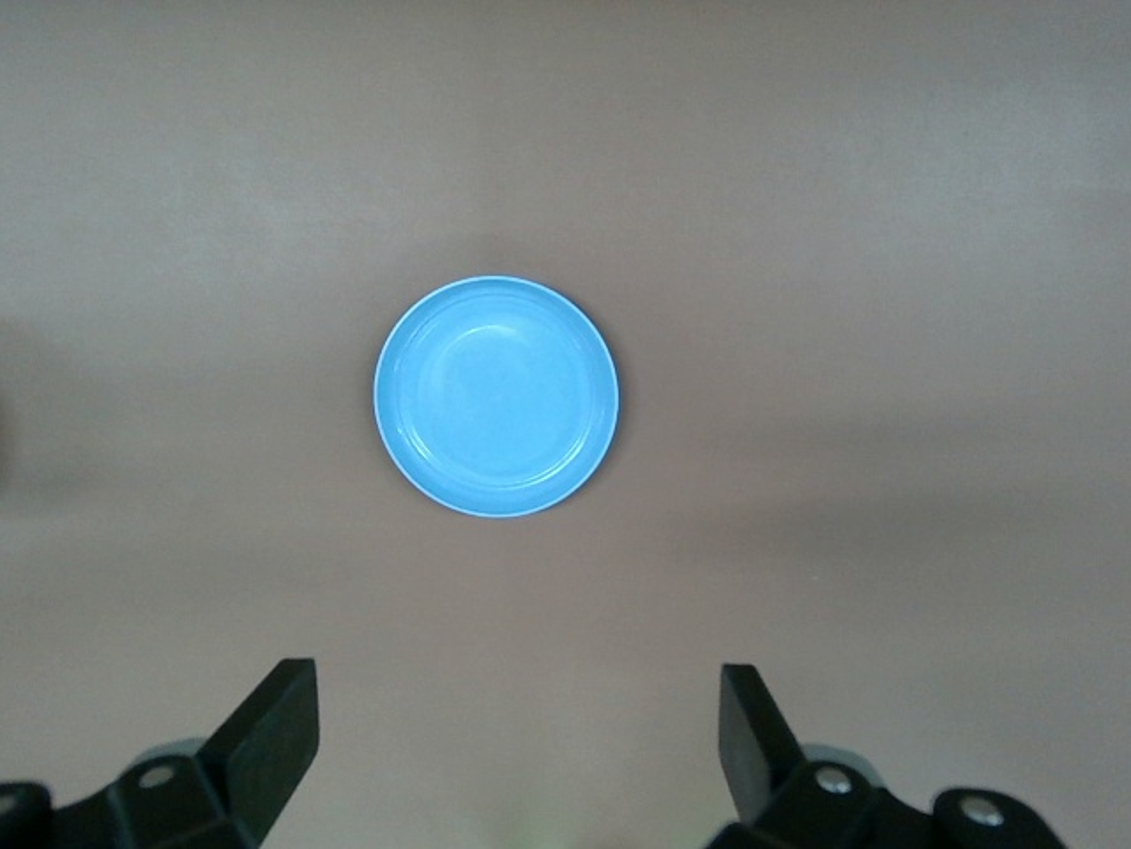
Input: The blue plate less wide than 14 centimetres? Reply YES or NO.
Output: NO
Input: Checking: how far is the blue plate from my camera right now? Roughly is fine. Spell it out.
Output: Fifty-eight centimetres
